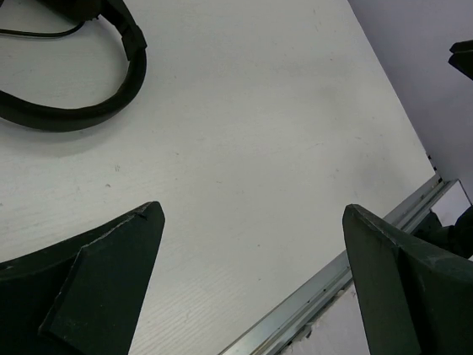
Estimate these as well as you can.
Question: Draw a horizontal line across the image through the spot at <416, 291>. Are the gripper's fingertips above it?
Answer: yes

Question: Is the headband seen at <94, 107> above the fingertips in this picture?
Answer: yes

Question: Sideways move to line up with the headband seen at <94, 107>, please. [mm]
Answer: left by 146 millimetres

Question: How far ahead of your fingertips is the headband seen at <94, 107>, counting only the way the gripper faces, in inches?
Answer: 5.8 inches

